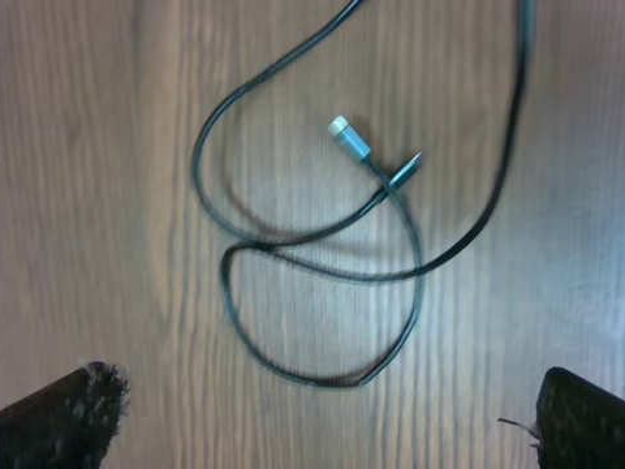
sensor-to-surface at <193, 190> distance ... 0.304 m
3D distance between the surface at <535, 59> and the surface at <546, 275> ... 0.130 m
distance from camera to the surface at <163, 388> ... 0.339 m
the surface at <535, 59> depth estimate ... 0.237 m
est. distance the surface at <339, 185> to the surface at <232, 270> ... 0.099 m
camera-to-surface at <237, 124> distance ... 0.288 m
